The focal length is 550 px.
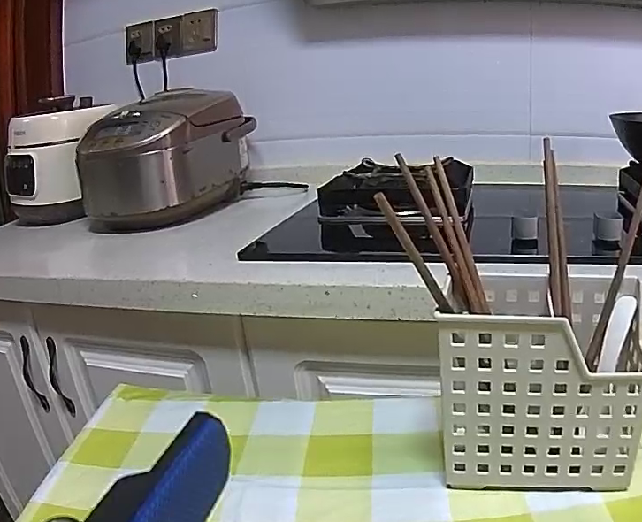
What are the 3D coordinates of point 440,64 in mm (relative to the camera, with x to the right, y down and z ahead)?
(226, -394, 1020)

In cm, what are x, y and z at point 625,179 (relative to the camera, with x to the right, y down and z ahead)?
(47.9, -13.5, 76.4)

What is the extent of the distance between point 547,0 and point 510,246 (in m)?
0.61

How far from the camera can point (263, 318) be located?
0.63 metres

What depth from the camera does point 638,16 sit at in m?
0.86

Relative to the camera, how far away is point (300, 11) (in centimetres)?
107.4

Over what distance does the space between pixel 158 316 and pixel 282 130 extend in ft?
2.01

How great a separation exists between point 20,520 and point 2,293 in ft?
1.56

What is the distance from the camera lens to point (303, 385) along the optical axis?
648mm

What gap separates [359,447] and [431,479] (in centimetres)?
7.5

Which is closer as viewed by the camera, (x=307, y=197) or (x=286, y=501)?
(x=286, y=501)

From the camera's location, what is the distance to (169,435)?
49.1 cm

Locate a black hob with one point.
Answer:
(574,245)

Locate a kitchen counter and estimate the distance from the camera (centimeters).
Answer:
(122, 257), 75.3 centimeters

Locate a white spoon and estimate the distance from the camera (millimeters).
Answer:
(619,333), 349 millimeters

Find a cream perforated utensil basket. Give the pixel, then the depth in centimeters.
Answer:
(542, 417), 33.4 centimeters

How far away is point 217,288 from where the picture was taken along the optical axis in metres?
0.61

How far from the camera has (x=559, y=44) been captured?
3.064 feet

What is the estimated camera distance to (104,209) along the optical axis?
2.905ft

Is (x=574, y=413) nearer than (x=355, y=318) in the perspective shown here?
Yes

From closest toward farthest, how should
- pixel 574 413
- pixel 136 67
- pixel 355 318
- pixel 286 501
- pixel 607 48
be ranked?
pixel 574 413, pixel 286 501, pixel 355 318, pixel 607 48, pixel 136 67
